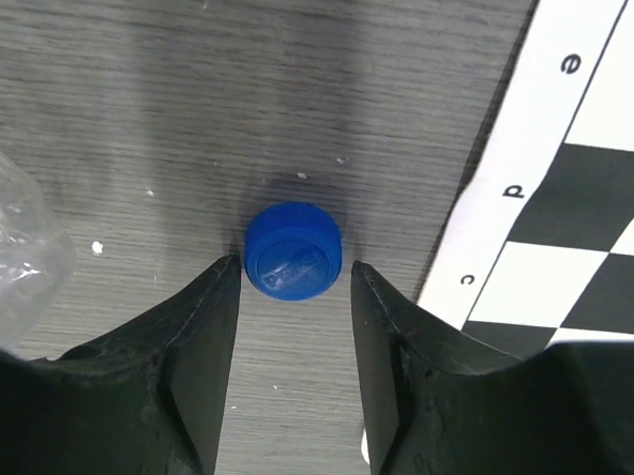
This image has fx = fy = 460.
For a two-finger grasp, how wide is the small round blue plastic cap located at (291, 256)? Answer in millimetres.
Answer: Looks like 28mm.
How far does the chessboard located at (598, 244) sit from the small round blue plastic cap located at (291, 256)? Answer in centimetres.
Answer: Roughly 10.1cm in a straight line.
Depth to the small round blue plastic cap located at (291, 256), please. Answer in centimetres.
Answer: Roughly 13.7cm.
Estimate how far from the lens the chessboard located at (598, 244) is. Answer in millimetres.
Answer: That's 150mm.
